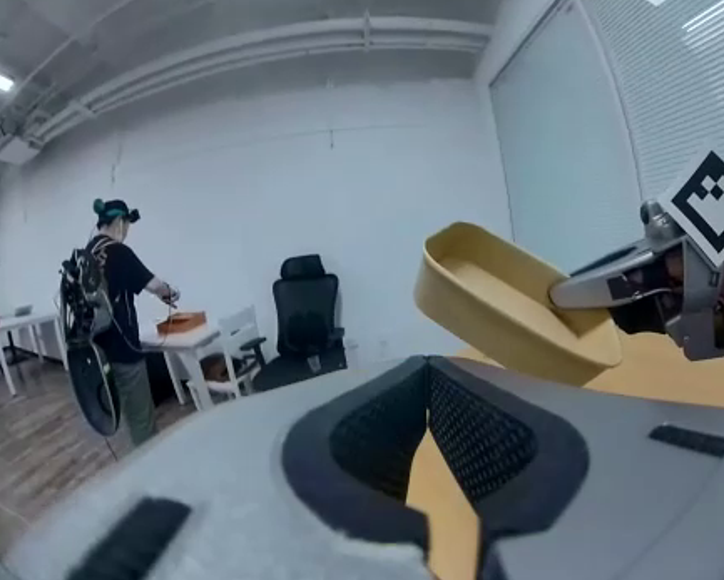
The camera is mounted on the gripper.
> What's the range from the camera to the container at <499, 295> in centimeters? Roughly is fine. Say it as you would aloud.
Twenty-two centimetres.
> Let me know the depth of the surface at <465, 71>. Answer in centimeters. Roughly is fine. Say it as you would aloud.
One hundred sixty-five centimetres.
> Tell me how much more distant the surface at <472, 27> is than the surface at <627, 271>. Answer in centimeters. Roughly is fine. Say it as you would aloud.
One hundred one centimetres.
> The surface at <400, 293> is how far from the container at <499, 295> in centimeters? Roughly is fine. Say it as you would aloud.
One hundred eighty-eight centimetres.
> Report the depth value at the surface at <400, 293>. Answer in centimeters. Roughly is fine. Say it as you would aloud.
Two hundred ten centimetres.
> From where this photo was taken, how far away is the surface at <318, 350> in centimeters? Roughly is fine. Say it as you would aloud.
One hundred ninety-two centimetres.
